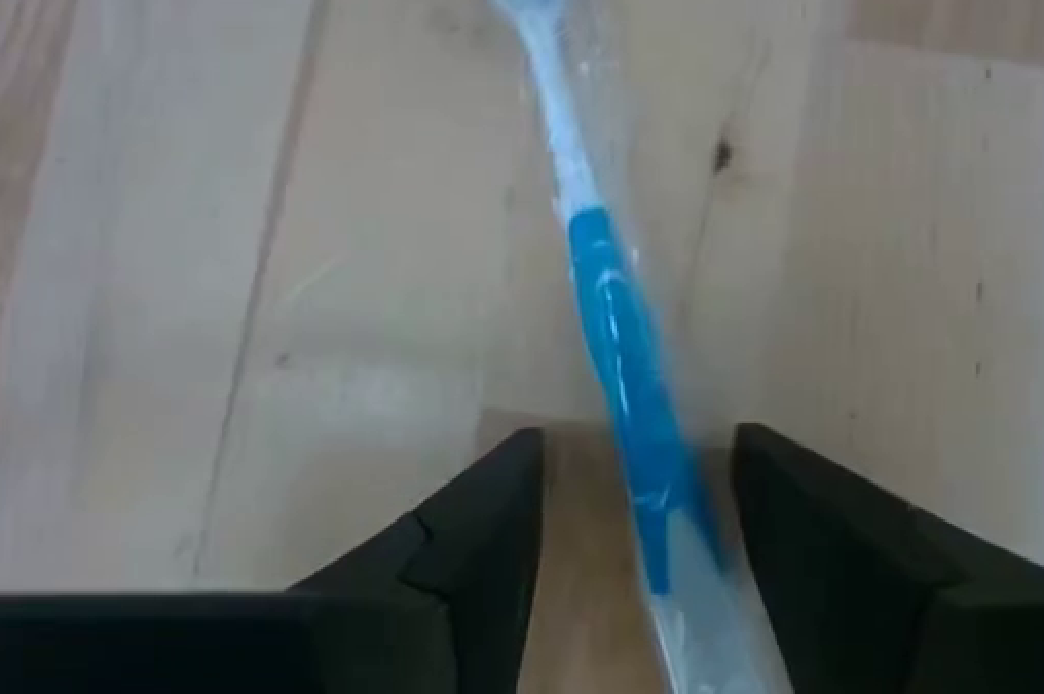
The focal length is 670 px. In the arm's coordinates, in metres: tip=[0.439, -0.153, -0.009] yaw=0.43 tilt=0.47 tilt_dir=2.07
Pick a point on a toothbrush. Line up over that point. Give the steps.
Toothbrush: at (689, 590)
Where the gripper would land: (647, 446)
Gap right in the picture ≈ 0.007 m
Gap up in the picture ≈ -0.022 m
Picture right, in the arm's axes = (cos(yaw), sin(yaw)) = (cos(0.43), sin(0.43)) = (0.909, 0.417)
Picture up, in the arm's axes = (-sin(yaw), cos(yaw)) = (-0.417, 0.909)
Move = gap right × picture right + gap up × picture up = 0.007 × (0.909, 0.417) + (-0.022) × (-0.417, 0.909) = (0.016, -0.017) m
Goal = tip + move = (0.439, -0.153) + (0.016, -0.017) = (0.455, -0.170) m
Length of the move = √(0.016² + (-0.017)²) = 0.023 m
Lined up before the move (within 0.02 m)? 0.023 ≥ 0.02, so no
